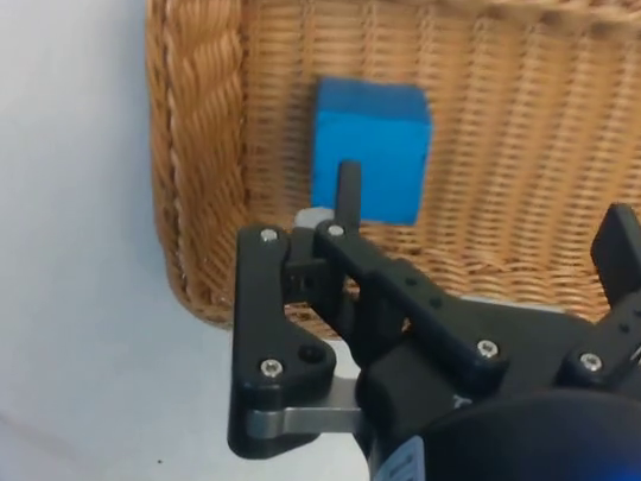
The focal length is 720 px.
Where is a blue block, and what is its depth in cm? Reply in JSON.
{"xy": [375, 125], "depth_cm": 30.5}
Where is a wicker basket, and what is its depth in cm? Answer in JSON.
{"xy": [573, 106], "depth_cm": 35.9}
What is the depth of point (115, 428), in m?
0.499
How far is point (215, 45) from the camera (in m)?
0.321
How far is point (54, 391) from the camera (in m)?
0.479
